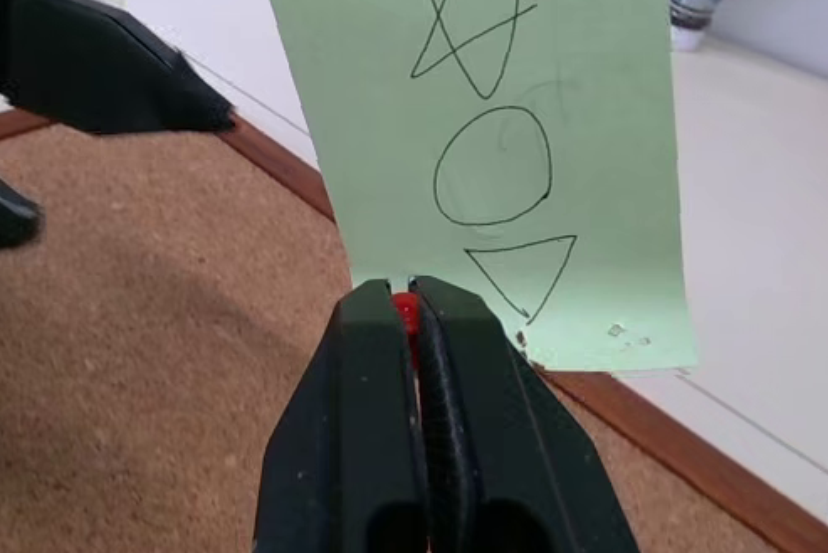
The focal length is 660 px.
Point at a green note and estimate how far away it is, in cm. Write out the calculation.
Location: (471, 4)
Opposite edges: (308, 122), (670, 96)
Size in pixels = √((670 - 308)² + (122 - 96)²) = 363 px
Real size ≈ 7.6 cm
Distance = focal length × real size / size in pixels = 660 × 7.6 / 363 = 13.8 cm
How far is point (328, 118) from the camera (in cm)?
15.1
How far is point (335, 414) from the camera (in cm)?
6.7
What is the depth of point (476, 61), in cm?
13.6
